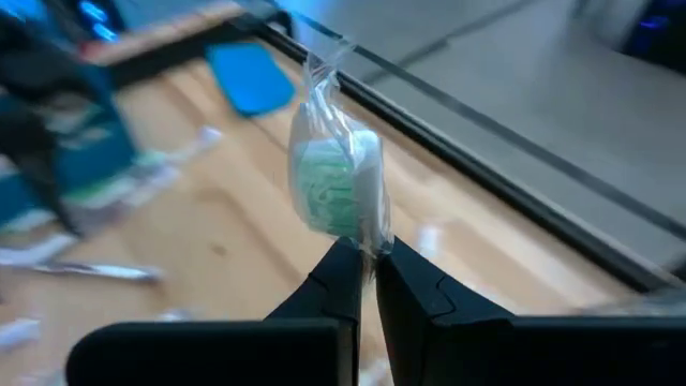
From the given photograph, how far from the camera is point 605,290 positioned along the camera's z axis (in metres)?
0.330

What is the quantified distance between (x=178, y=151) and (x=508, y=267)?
0.424 meters

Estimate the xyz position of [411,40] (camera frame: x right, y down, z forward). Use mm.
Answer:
(466, -1004, 2331)

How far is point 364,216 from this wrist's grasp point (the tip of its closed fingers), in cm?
1.7

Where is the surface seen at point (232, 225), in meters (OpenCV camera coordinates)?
(-0.122, 0.039, 0.390)

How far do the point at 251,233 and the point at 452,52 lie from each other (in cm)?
222.5

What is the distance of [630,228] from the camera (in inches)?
55.01

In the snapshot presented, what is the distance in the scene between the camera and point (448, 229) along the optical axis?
37.8 cm

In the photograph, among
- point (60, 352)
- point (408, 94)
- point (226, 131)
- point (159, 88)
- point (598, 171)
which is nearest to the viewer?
point (60, 352)

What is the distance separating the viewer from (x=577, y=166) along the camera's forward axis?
1.602 meters

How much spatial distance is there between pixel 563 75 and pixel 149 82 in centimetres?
225.4

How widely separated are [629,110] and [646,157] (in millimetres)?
350

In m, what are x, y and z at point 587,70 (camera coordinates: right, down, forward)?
(1.476, -0.718, 2.070)

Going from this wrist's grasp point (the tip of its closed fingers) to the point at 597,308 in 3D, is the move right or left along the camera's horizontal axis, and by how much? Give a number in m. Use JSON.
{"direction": "right", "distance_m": 0.226}

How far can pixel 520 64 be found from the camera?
2126mm

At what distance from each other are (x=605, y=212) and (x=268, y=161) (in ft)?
5.136

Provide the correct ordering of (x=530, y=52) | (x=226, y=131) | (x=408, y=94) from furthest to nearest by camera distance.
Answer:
(x=530, y=52), (x=408, y=94), (x=226, y=131)

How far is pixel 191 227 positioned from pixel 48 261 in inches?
5.71

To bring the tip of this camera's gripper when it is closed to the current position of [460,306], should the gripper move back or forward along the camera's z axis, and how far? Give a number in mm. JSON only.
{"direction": "back", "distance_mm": 47}

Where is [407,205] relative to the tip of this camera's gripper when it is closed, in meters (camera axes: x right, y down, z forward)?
(0.065, -0.001, 0.292)

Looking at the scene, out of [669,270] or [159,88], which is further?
[159,88]

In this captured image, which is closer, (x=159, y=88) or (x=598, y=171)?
(x=159, y=88)

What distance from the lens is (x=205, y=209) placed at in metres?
0.405

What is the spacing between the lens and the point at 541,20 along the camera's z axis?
245.5 centimetres

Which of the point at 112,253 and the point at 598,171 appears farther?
the point at 598,171

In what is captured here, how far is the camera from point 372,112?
506mm

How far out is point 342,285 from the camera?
0.070m
